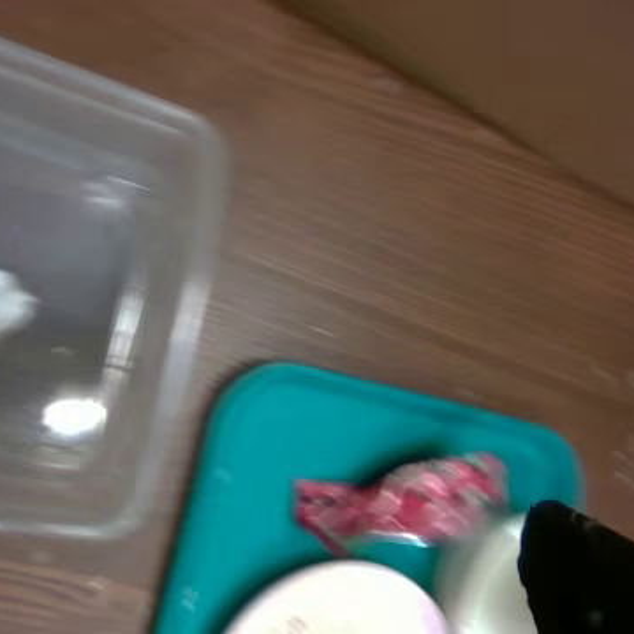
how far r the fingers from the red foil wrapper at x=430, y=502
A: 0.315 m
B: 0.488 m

A

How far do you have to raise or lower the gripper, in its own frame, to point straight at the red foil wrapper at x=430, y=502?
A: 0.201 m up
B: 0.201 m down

B

